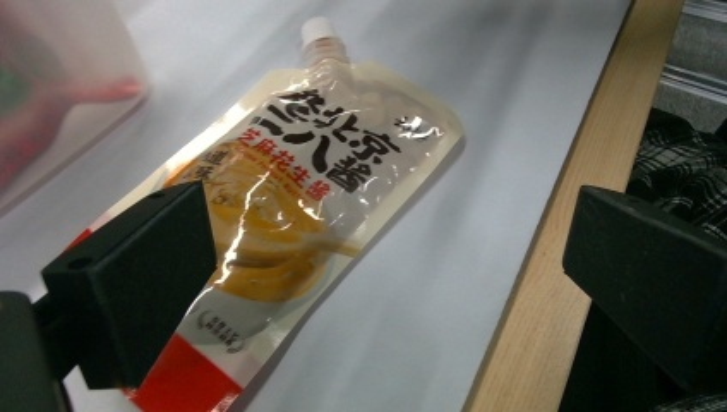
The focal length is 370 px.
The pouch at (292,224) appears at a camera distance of 13.6 cm.
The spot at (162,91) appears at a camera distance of 19.2 cm.
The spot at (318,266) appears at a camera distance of 13.5 cm.
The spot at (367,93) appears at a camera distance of 17.3 cm.
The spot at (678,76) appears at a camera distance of 122.7 cm.
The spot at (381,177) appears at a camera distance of 15.2 cm.
